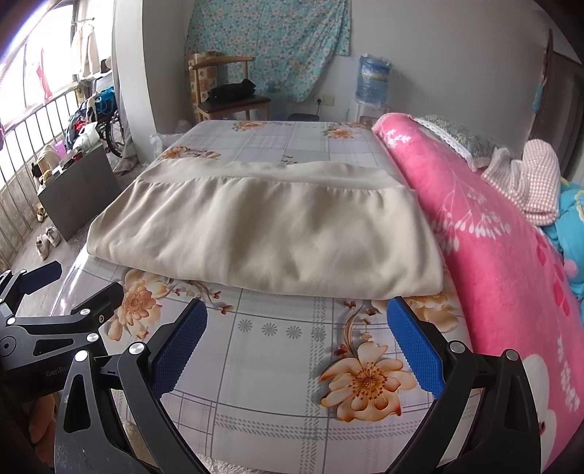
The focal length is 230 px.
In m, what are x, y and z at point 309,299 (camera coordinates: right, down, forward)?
(0.012, 0.065, 0.237)

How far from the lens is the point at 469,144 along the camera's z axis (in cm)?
44.1

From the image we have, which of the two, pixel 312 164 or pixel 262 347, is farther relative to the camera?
pixel 312 164

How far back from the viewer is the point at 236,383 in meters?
0.171

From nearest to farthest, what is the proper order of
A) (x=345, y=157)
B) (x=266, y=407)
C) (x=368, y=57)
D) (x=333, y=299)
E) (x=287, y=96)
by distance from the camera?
(x=266, y=407), (x=333, y=299), (x=345, y=157), (x=368, y=57), (x=287, y=96)

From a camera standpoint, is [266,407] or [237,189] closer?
[266,407]

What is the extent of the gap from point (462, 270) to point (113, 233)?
52.1cm

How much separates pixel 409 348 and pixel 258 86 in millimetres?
1968

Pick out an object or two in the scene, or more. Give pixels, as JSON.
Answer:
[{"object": "rolled pink blanket", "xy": [503, 263]}, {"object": "checked cloth", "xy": [529, 182]}]

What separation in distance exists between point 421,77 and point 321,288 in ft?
6.821

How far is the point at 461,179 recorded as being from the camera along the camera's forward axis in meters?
0.375

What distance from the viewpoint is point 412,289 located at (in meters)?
0.214

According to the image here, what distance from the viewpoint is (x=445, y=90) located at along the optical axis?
1352mm

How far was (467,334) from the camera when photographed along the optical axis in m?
0.185

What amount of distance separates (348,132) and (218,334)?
1.927 ft

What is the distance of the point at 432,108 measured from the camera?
1.502 metres

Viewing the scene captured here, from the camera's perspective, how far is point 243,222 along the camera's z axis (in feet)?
0.841

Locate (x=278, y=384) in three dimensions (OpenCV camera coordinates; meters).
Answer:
(-0.018, 0.132, 0.173)
